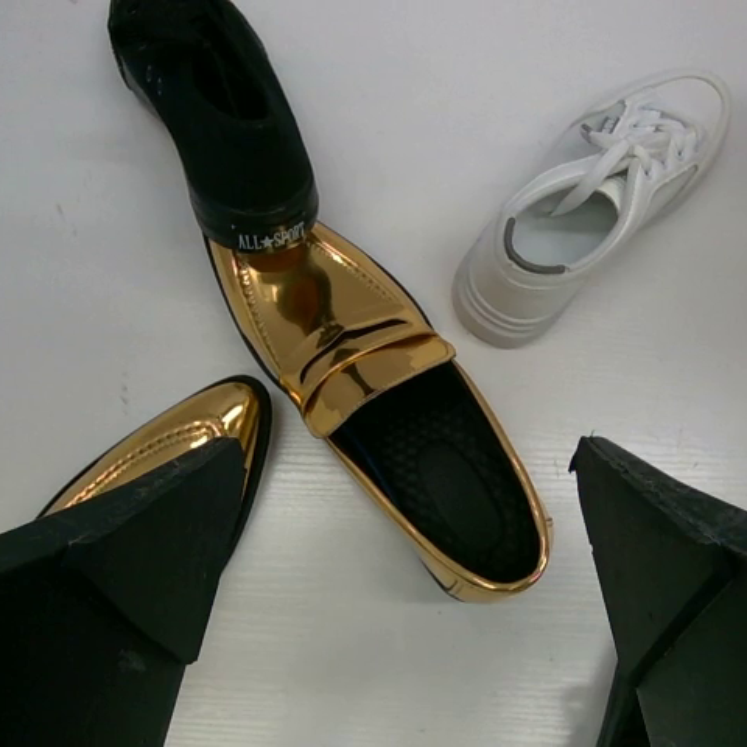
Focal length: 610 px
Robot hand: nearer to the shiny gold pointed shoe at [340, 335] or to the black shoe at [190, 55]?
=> It would be the shiny gold pointed shoe.
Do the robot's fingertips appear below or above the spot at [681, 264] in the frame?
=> In the frame, the robot's fingertips are below the spot at [681, 264].
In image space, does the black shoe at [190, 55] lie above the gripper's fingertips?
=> Yes.
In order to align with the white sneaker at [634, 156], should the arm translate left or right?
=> The answer is right.
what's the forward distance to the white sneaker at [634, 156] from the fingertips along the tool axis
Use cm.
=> Around 22.8 centimetres forward.
